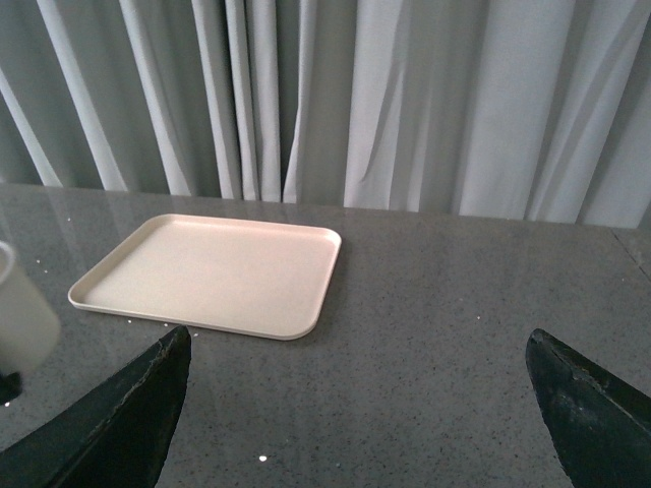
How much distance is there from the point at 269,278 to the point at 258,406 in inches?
7.64

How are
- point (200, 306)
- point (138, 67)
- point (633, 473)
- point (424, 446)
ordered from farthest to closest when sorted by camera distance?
point (138, 67) → point (200, 306) → point (424, 446) → point (633, 473)

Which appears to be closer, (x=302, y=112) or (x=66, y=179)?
(x=302, y=112)

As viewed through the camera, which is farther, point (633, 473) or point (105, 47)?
point (105, 47)

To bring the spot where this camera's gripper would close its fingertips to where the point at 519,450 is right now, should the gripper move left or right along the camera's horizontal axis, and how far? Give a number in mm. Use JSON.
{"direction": "right", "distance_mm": 148}

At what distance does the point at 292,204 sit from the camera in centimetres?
70.9

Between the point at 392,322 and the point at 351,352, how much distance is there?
0.214ft

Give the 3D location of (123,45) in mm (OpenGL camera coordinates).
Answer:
(-318, 321, -631)

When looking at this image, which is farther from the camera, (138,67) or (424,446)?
(138,67)

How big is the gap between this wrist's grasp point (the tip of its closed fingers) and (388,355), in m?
0.327

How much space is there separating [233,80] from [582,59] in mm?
470

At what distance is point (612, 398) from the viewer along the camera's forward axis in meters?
0.074

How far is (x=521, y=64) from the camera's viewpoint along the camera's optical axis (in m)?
0.508

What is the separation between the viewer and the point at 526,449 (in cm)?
32.3

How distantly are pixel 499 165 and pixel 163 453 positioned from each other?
610mm

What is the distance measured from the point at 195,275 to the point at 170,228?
0.484 feet

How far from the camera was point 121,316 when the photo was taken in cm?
46.3

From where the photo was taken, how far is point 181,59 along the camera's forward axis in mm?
629

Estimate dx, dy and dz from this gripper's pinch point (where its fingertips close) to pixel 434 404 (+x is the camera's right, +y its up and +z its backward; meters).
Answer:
(0.090, -0.117, -0.261)

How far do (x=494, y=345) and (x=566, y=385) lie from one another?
36.7 centimetres

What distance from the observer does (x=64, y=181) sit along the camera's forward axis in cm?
78.4

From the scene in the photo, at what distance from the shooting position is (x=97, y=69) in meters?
0.646

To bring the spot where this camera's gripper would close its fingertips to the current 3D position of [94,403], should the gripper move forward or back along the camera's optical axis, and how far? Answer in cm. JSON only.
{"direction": "back", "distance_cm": 3.0}

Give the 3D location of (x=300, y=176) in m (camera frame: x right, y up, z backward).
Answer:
(-0.042, 0.121, -0.677)

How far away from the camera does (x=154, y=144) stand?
0.721 meters

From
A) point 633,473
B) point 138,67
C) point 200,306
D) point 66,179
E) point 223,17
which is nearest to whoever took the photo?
point 633,473

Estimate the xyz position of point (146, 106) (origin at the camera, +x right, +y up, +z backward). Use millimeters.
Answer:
(-302, 241, -680)
